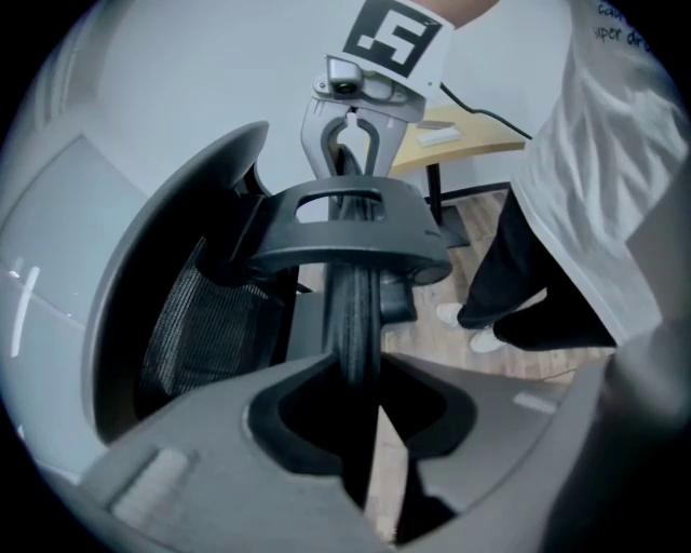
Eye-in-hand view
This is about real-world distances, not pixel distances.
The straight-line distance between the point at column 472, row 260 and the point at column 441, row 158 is 697 mm.
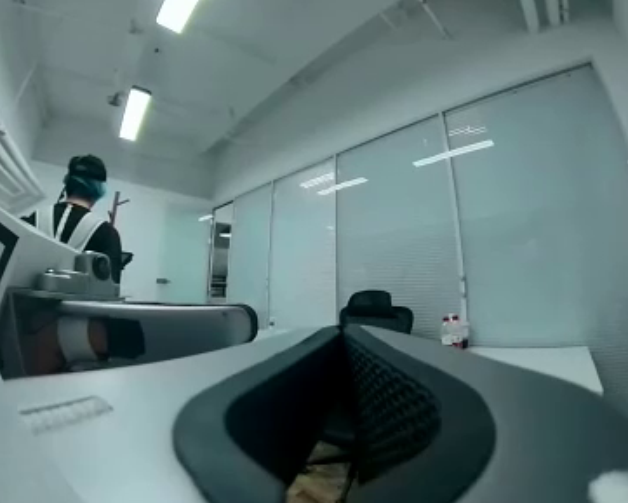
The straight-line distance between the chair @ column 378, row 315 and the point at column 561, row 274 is 1032 mm.
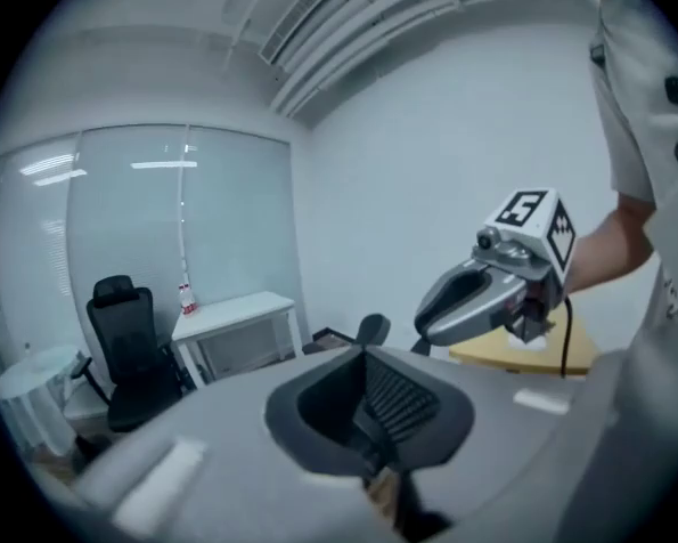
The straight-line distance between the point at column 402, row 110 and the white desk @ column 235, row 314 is 1838 mm.
